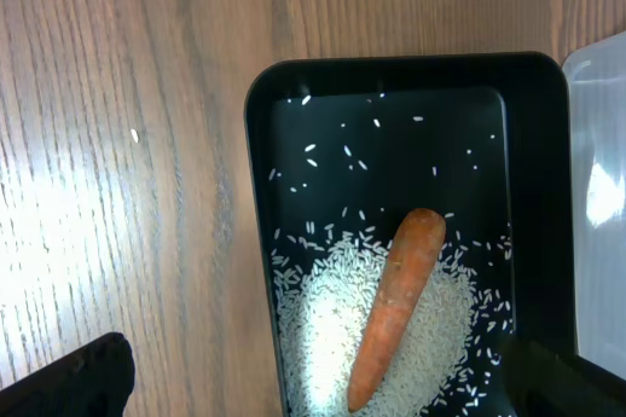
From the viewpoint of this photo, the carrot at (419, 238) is 22.2 centimeters away.
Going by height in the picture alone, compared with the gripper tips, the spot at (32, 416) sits lower.
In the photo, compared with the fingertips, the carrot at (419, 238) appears higher.
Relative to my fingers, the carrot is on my right.
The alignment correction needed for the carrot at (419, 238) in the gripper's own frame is 6.1 centimeters right and 3.8 centimeters down.
